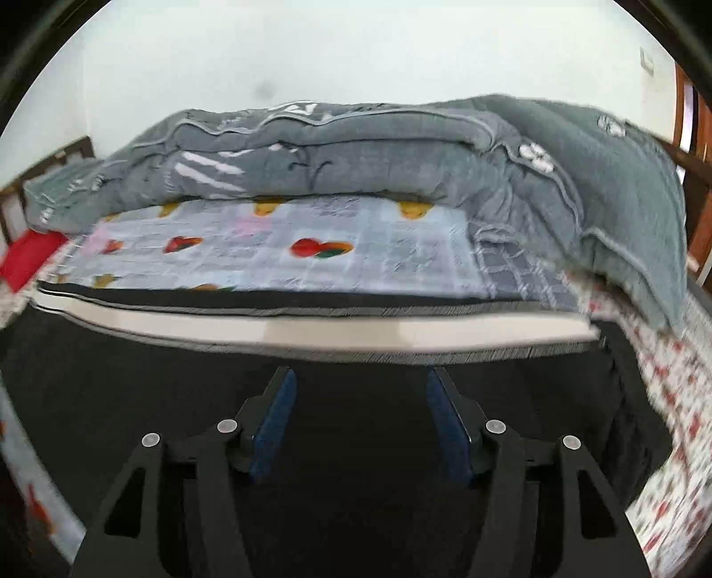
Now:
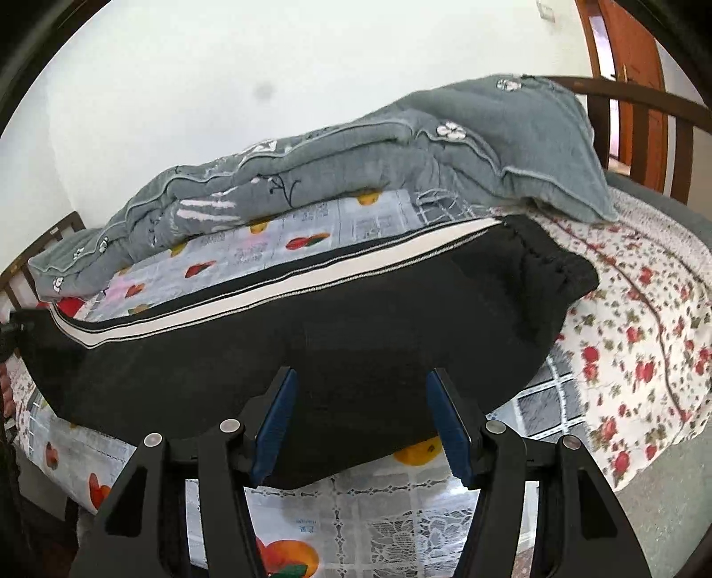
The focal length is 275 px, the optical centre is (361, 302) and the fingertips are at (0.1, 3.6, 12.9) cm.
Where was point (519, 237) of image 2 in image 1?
[618, 375]
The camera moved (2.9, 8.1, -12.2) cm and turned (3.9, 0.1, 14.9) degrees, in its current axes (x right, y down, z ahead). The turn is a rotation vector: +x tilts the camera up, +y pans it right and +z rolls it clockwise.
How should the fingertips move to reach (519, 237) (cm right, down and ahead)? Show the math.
In image 1: (618, 375)
Lens distortion: too large to triangulate
Estimated depth ≈ 25.0 cm
Right of the camera ≈ 16.7 cm
Down from the camera ≈ -6.9 cm
Offset = (right, down, depth) − fingertips = (16.7, -6.9, 25.0) − (0.1, 3.6, 12.9) = (16.6, -10.5, 12.1) cm
Between the fingers? no
